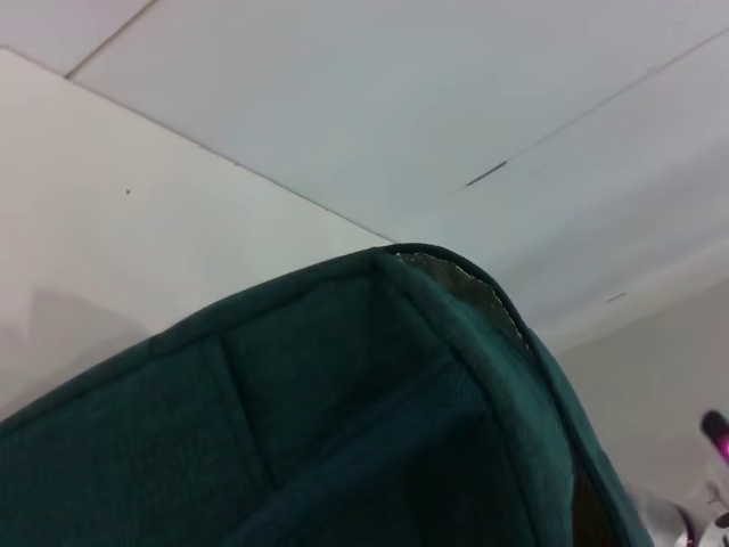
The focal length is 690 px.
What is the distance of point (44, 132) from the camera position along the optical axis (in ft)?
1.17

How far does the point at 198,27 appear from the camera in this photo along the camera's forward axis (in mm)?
383

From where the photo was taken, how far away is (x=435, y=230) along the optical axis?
73.0 cm

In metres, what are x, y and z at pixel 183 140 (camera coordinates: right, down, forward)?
(-0.116, -0.091, 0.466)

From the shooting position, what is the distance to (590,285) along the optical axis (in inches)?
43.86

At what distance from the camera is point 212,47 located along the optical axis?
0.40m

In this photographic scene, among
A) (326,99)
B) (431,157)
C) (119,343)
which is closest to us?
(119,343)

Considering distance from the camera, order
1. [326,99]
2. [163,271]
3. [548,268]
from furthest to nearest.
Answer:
[548,268] > [326,99] > [163,271]

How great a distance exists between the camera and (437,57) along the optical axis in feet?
1.54

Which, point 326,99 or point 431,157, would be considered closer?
point 326,99

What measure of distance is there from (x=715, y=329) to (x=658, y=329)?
106 mm

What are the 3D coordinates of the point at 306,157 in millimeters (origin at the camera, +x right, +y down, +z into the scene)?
(-38, -91, 532)

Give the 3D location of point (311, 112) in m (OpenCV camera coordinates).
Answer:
(-0.032, -0.114, 0.481)

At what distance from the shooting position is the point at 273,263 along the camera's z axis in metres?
0.50

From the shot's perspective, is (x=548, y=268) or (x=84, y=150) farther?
(x=548, y=268)

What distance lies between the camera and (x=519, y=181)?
68.3cm

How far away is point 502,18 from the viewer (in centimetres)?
45.4

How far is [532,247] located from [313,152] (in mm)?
428

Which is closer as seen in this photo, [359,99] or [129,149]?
[129,149]

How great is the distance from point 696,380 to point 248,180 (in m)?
1.24

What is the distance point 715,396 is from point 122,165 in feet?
4.52

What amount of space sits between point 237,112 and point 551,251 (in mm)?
560

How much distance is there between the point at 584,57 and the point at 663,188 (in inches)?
14.32
